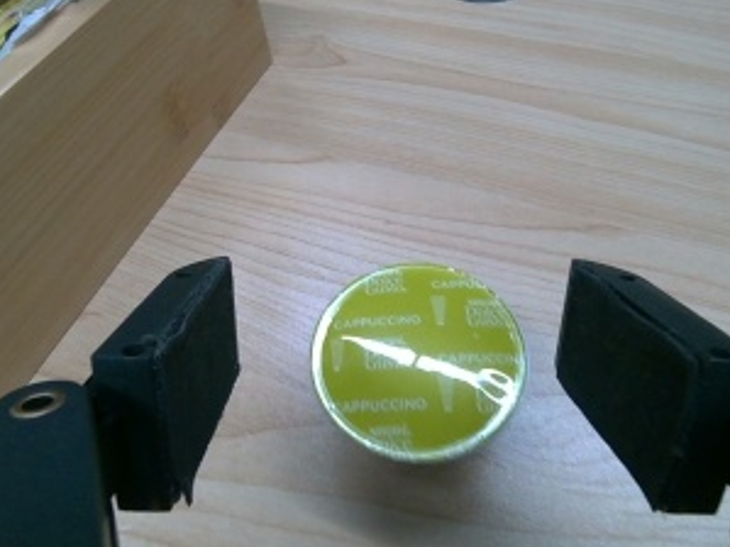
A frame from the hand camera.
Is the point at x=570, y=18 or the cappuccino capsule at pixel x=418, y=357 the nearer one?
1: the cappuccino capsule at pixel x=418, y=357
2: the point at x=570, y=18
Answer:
1
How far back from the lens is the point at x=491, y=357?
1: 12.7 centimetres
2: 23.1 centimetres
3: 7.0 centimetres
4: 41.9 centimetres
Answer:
1
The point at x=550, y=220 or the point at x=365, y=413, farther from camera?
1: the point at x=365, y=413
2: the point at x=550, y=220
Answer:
2
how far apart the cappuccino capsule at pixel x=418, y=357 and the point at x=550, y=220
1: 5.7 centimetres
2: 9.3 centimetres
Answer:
2
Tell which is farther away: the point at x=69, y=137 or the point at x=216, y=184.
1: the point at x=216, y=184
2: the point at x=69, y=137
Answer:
1
